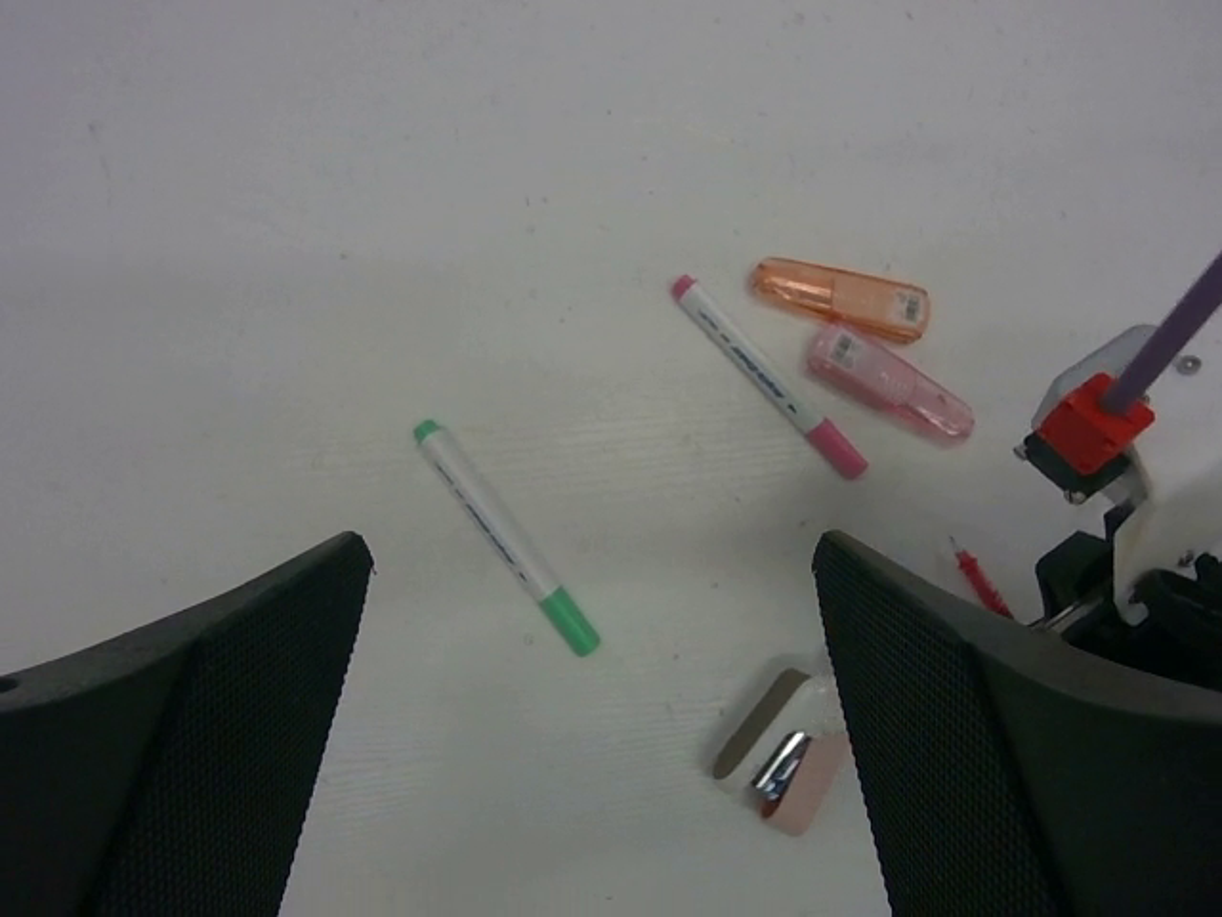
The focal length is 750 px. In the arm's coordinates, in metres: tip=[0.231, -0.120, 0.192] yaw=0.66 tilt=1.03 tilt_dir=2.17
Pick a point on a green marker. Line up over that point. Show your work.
Green marker: pixel (434, 440)
Where the gripper would land: (560, 595)
Offset right in the image ≈ -0.056 m
Offset up in the image ≈ 0.066 m
Image right, in the arm's axes = (cos(yaw), sin(yaw)) = (cos(0.66), sin(0.66)) = (0.790, 0.613)
Image up, in the arm's axes = (-sin(yaw), cos(yaw)) = (-0.613, 0.790)
Move = offset right × image right + offset up × image up = -0.056 × (0.790, 0.613) + 0.066 × (-0.613, 0.790) = (-0.085, 0.018) m
Target = tip + move = (0.231, -0.120) + (-0.085, 0.018) = (0.146, -0.102) m
Length of the move = √((-0.085)² + 0.018²) = 0.087 m
Lined up before the move (within 0.02 m)? 0.087 ≥ 0.02, so no
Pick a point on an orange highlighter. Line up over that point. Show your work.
Orange highlighter: pixel (884, 306)
Where the gripper would land: (560, 595)
Offset right in the image ≈ 0.148 m
Offset up in the image ≈ 0.132 m
Image right, in the arm's axes = (cos(yaw), sin(yaw)) = (cos(0.66), sin(0.66)) = (0.790, 0.613)
Image up, in the arm's axes = (-sin(yaw), cos(yaw)) = (-0.613, 0.790)
Move = offset right × image right + offset up × image up = 0.148 × (0.790, 0.613) + 0.132 × (-0.613, 0.790) = (0.036, 0.195) m
Target = tip + move = (0.231, -0.120) + (0.036, 0.195) = (0.267, 0.075) m
Length of the move = √(0.036² + 0.195²) = 0.198 m
Lined up before the move (within 0.02 m)? 0.198 ≥ 0.02, so no
